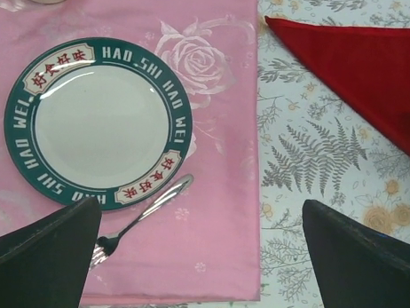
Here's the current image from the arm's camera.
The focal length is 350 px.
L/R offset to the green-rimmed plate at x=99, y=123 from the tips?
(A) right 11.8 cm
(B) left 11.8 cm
(B)
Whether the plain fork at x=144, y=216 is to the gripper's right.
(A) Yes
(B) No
(B)
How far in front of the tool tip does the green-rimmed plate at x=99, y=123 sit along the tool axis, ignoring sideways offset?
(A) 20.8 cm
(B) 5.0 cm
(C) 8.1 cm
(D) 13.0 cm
(A)
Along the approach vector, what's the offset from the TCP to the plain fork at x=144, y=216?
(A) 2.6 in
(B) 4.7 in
(B)
